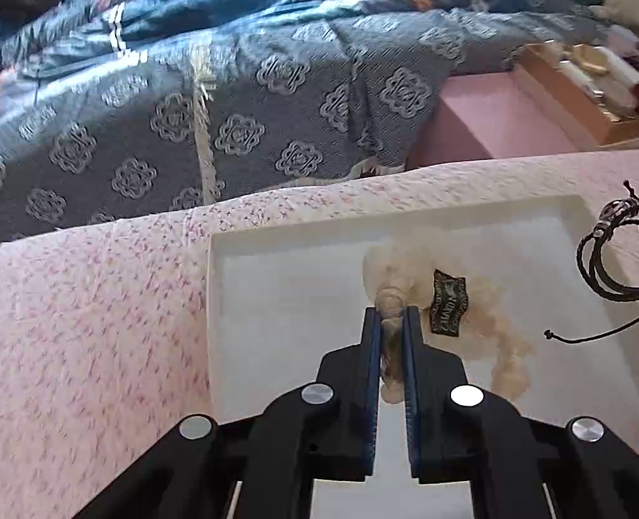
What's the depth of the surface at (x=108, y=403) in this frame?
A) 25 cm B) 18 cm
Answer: A
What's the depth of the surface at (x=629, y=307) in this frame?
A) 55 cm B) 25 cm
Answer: B
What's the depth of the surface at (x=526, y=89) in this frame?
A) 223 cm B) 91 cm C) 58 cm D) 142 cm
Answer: C
